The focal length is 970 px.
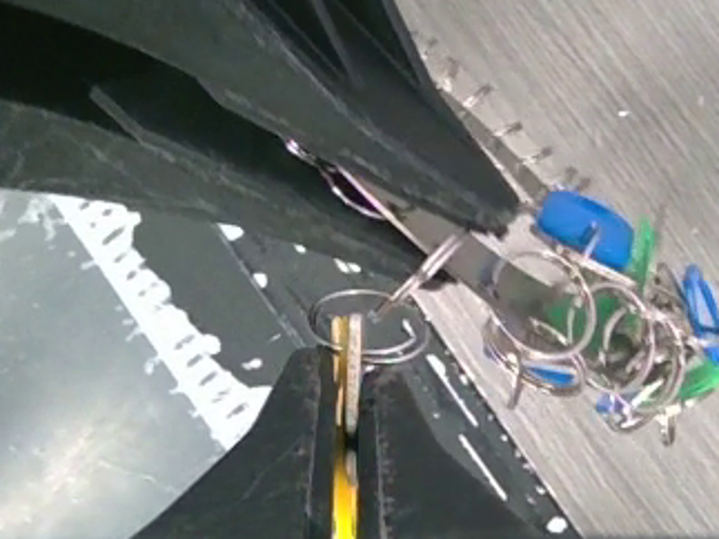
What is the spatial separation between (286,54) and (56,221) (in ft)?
1.273

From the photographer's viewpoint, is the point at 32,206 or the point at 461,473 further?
the point at 32,206

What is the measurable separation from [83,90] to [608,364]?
113mm

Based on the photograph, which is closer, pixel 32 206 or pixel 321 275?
pixel 321 275

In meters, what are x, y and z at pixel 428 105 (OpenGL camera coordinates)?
(0.013, 0.030, -0.179)

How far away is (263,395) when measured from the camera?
491 millimetres

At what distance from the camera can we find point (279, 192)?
163 millimetres

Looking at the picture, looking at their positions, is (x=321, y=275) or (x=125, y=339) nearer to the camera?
(x=321, y=275)

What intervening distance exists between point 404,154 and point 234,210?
0.098ft

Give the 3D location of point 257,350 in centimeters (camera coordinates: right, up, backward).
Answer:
(-5.1, -4.1, -48.8)

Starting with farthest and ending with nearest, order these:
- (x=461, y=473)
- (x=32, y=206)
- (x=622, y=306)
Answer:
(x=32, y=206)
(x=622, y=306)
(x=461, y=473)

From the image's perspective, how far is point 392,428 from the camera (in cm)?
10.8

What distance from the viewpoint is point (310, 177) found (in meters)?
0.171

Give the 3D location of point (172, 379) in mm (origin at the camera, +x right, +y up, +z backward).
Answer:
(-97, -57, -503)

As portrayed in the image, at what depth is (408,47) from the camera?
0.595 feet

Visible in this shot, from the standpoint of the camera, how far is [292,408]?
11.5 centimetres

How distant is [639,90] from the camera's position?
423 mm

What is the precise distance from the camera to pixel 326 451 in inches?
3.99

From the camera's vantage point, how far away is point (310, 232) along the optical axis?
0.551ft

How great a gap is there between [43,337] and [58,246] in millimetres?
52

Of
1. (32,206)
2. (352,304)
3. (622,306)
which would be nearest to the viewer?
(622,306)

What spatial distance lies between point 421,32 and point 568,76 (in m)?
0.070
